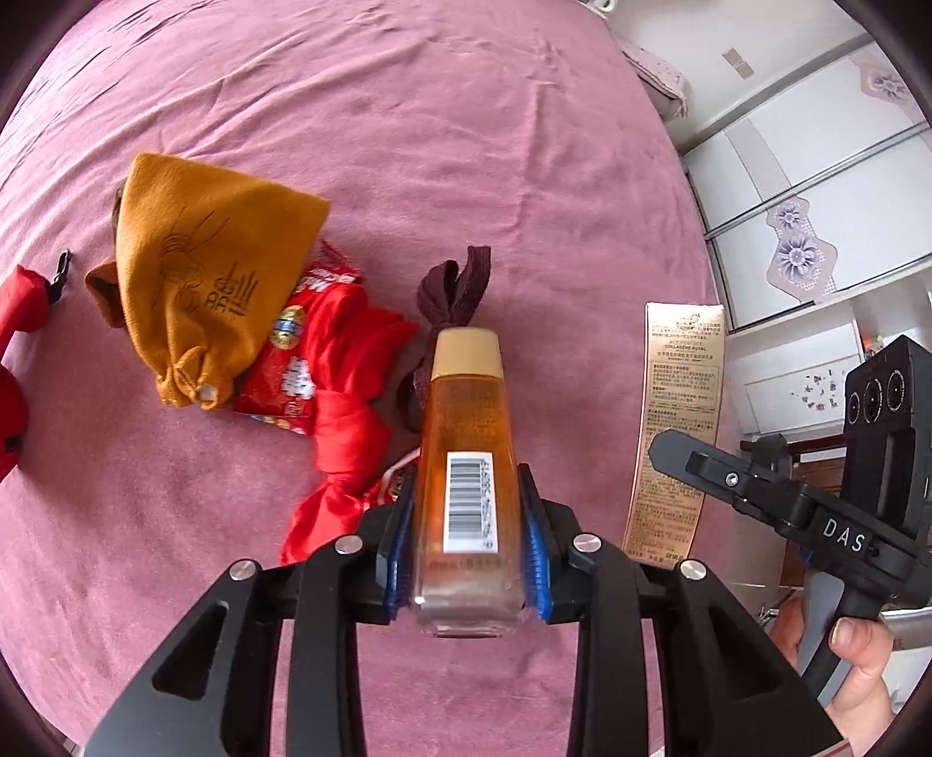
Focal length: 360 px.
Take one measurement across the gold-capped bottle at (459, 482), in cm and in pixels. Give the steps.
Real size ≈ 2.8 cm
Edge pixels: (417, 482), (517, 482)
Size in the image = 517 - 417 = 100 px
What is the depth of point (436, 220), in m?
0.240
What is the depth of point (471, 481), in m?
0.096
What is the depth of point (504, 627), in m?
0.076
